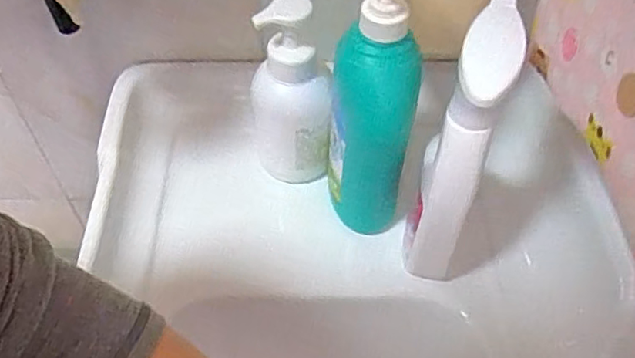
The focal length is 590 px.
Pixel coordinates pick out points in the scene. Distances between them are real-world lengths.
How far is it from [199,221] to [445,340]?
269mm

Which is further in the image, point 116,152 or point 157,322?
point 116,152

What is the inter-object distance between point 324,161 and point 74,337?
334mm

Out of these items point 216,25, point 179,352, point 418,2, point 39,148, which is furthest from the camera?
point 39,148

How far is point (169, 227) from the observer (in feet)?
2.01

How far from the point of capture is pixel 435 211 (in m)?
0.51

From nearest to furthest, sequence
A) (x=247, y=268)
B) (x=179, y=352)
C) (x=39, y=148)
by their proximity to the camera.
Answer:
(x=179, y=352), (x=247, y=268), (x=39, y=148)

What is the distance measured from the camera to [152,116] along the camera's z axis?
2.168 feet

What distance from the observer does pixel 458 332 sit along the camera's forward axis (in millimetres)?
535

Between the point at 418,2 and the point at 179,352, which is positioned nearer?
the point at 179,352

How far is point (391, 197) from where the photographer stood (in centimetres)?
55.7

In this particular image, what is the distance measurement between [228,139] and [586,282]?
384mm

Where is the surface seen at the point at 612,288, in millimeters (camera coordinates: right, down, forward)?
(238, 89, 483)

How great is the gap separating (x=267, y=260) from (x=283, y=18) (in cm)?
23.9

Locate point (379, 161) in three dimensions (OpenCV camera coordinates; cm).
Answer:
(5.6, -1.6, 53.5)

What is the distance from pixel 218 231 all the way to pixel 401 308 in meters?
0.20

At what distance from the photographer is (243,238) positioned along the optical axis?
0.60 metres

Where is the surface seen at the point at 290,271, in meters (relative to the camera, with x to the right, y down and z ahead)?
(-0.026, 0.090, 0.580)

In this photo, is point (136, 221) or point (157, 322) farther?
point (136, 221)

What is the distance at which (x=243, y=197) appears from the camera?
2.061ft

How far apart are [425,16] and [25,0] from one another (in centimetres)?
40.5

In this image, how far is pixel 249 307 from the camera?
1.844 ft

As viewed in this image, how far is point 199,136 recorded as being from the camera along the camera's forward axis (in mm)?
658
